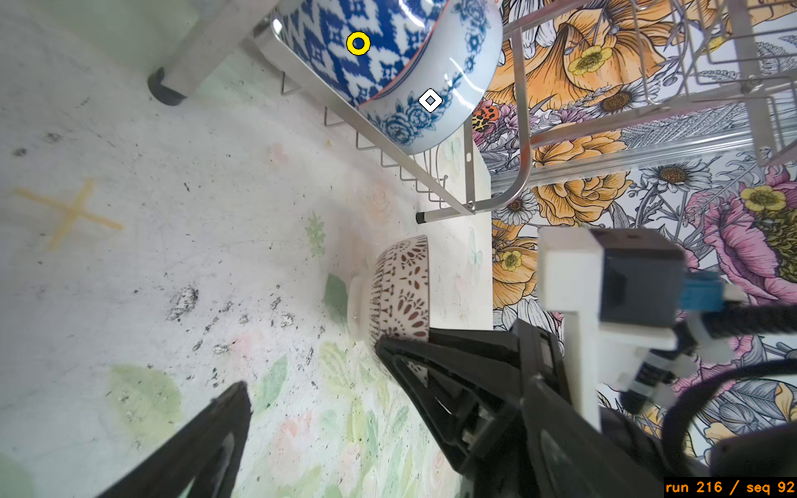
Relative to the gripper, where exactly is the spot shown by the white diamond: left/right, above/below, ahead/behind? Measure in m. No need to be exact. Right 0.03 m; up 0.08 m; forward 0.13 m
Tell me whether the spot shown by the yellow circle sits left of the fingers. Yes
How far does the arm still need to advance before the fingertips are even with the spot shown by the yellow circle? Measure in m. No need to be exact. 0.09 m
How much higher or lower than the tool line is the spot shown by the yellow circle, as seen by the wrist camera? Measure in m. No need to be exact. Up 0.11 m
